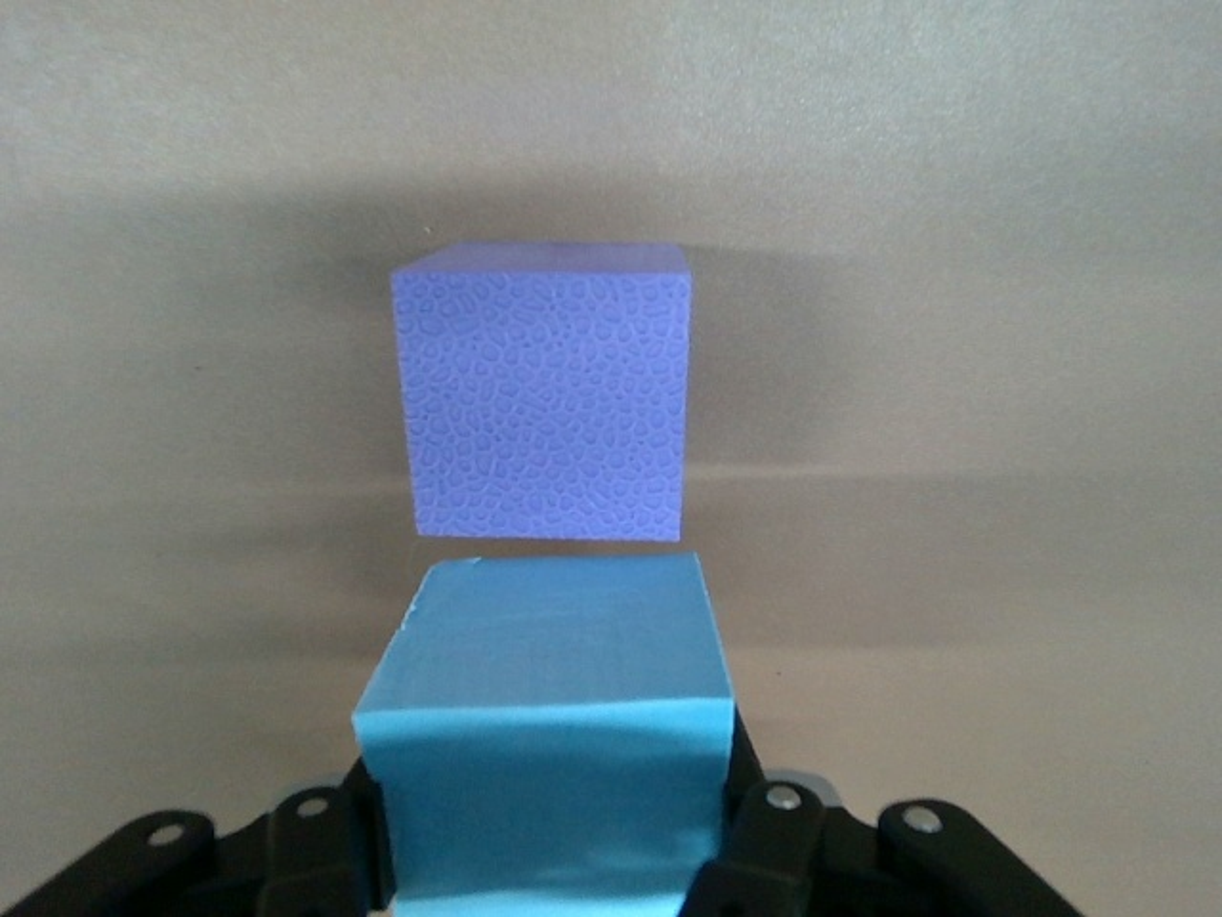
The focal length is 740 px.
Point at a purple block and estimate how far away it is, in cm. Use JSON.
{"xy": [545, 390], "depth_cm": 16.4}
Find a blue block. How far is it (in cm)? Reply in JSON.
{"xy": [552, 688], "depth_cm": 12.2}
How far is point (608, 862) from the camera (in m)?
0.126
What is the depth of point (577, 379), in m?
0.162
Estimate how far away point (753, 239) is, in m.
0.204
